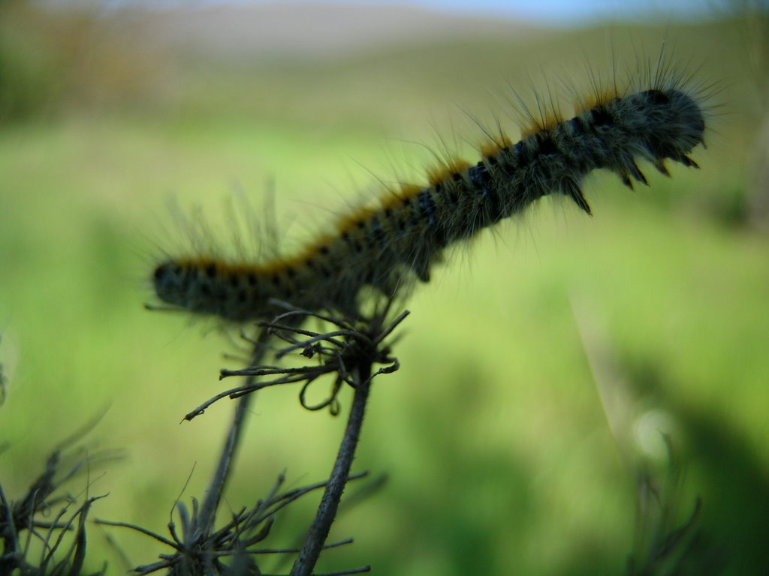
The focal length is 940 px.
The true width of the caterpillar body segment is 0.6 centimetres.
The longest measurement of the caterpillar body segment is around 4.6 centimetres.
